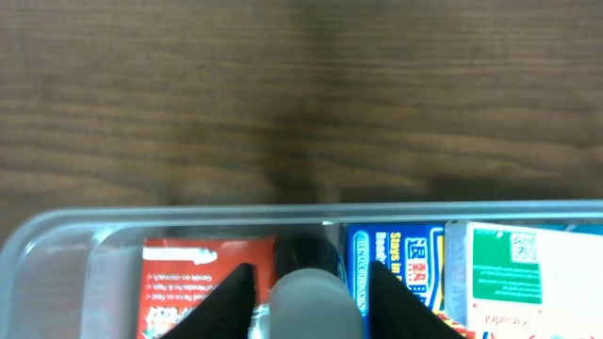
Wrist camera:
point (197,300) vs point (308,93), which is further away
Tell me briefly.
Of point (197,300) and point (308,93), the one sitting further away is point (308,93).
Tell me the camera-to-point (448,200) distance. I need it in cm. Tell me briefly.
In this image, the depth of point (448,200) is roughly 21.0 centimetres.
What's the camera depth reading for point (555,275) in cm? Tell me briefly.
Point (555,275) has a depth from the camera of 15.1 centimetres.
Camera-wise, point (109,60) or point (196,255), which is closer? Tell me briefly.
Measured from the camera, the closer of point (109,60) and point (196,255) is point (196,255).
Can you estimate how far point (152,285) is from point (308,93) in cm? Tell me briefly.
The segment joining point (308,93) and point (152,285) has a length of 15.0 centimetres.
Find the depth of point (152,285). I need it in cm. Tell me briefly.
Point (152,285) lies at roughly 15.4 centimetres from the camera.
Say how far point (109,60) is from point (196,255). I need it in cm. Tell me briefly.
Measured in 3D, the distance from point (109,60) to point (196,255) is 15.0 centimetres.
